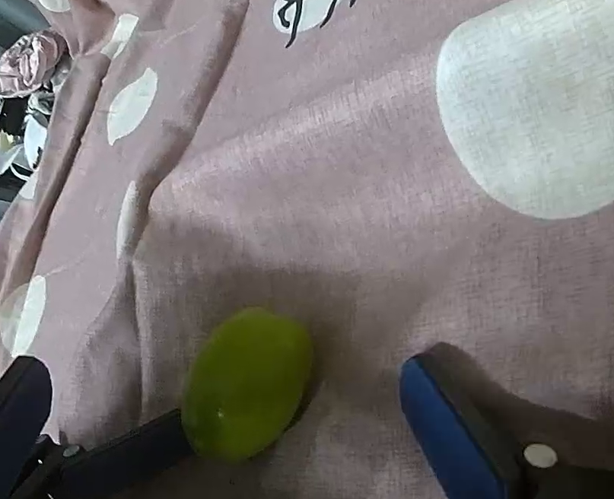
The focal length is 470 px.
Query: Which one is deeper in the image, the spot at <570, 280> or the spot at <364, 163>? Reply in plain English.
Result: Depth comparison of the spot at <364, 163> and the spot at <570, 280>: the farther is the spot at <364, 163>.
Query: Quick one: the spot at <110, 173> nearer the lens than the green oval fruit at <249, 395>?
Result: no
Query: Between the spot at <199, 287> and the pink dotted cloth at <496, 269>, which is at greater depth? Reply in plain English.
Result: Between the spot at <199, 287> and the pink dotted cloth at <496, 269>, the object deeper in the scene is the spot at <199, 287>.
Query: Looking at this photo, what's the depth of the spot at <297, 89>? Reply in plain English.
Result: The camera is separated from the spot at <297, 89> by 19.9 centimeters.
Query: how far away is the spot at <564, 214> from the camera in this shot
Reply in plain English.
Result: From the lens, the spot at <564, 214> is about 11.0 centimeters away.
